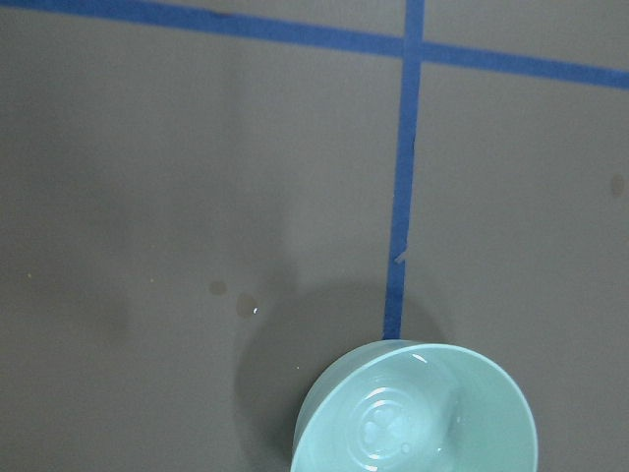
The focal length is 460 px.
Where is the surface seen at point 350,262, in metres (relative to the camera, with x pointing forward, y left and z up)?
(0.232, -0.018, -0.012)

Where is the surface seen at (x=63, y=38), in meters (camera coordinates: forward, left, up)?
(0.195, 0.108, 0.086)

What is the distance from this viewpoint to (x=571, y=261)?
0.26 metres

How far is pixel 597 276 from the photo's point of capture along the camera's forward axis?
265 mm

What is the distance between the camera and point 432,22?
0.23 meters

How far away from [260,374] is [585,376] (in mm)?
192

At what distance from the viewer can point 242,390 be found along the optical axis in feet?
0.74

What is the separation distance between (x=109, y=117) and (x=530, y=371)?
0.26 metres

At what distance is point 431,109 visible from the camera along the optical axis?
0.769 ft

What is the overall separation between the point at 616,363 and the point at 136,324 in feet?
0.90

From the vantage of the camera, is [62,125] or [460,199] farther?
[460,199]

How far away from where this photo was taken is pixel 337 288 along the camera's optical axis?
0.760 feet

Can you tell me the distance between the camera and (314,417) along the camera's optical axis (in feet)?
0.60

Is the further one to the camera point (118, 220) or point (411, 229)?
point (411, 229)

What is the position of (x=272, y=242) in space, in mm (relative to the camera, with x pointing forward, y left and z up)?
(222, 20, -2)

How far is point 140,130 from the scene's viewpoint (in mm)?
205

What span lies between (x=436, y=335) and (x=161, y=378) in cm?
14.2

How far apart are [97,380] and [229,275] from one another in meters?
0.08

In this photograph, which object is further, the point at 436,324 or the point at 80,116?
the point at 436,324

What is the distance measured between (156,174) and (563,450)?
0.909ft

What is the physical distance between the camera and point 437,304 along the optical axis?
0.24m
